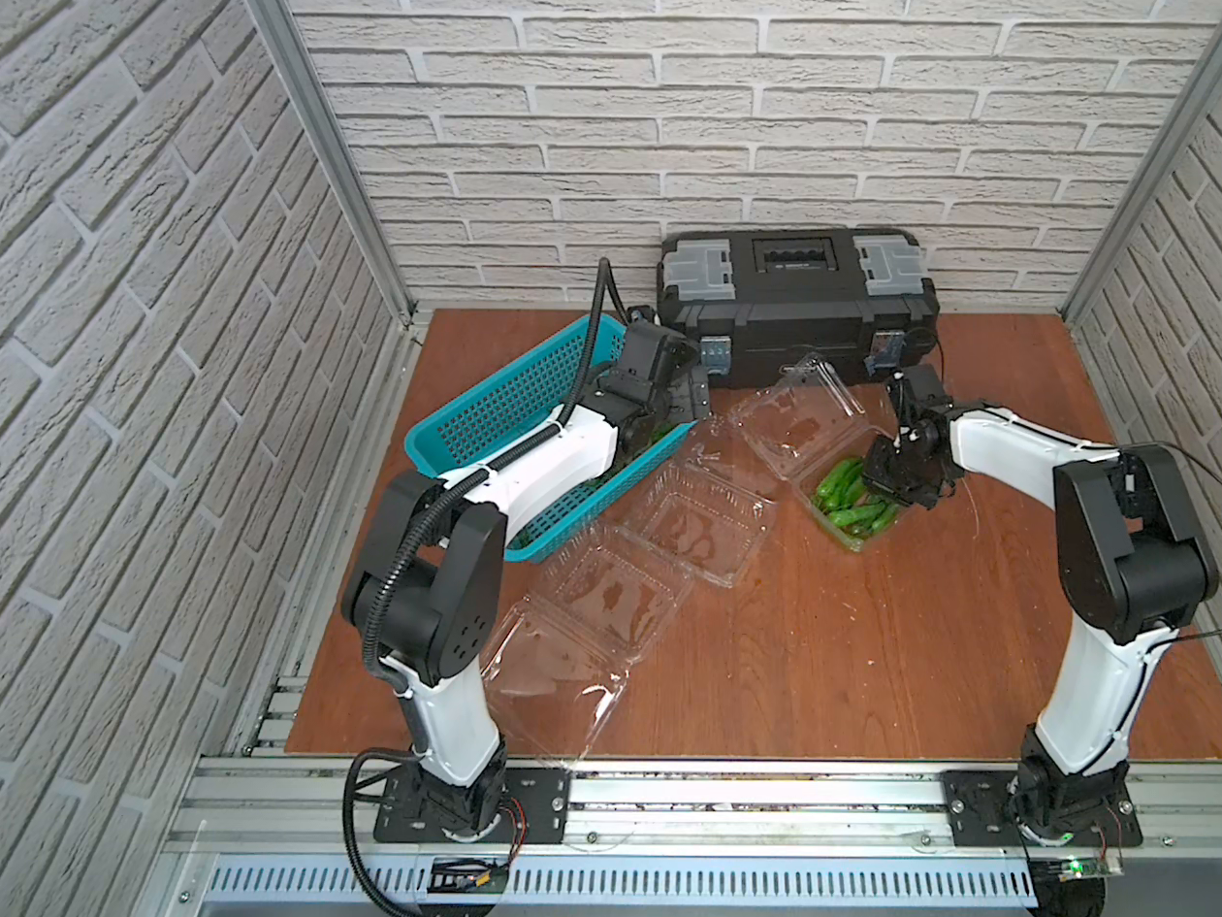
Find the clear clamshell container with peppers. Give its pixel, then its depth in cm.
(570, 643), 83.4 cm
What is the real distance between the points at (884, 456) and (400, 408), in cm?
74.0
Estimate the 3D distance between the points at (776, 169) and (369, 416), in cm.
76.2
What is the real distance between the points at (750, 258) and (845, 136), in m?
0.223
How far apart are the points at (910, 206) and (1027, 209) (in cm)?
18.7
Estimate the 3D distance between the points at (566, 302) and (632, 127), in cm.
36.7
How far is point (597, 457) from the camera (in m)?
0.644
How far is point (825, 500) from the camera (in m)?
0.976
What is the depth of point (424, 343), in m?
1.192
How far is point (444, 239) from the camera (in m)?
1.170
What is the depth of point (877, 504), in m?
0.980
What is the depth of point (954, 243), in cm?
117.2
